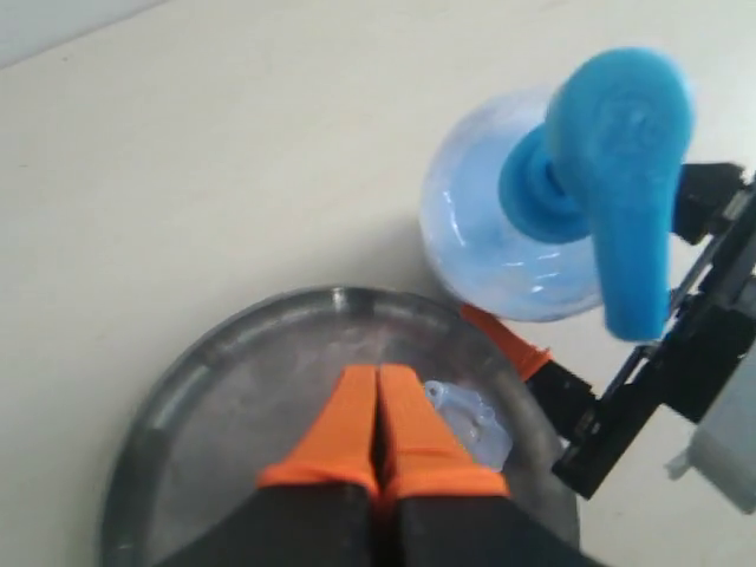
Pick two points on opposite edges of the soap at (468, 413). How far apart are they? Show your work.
True size ≈ 5.7 cm
Endpoints: (444, 383), (505, 461)
Apparent size = sqrt((505 - 444)^2 + (461 - 383)^2) = 99 px
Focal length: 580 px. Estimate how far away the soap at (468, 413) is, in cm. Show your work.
Distance from the camera = focal length * true size / apparent size = 580 * 5.7 / 99 = 33.4 cm
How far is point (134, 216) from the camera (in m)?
0.40
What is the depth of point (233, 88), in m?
0.43
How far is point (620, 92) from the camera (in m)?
0.11
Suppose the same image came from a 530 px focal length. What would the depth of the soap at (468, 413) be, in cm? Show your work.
Distance from the camera = focal length * true size / apparent size = 530 * 5.7 / 99 = 30.5 cm
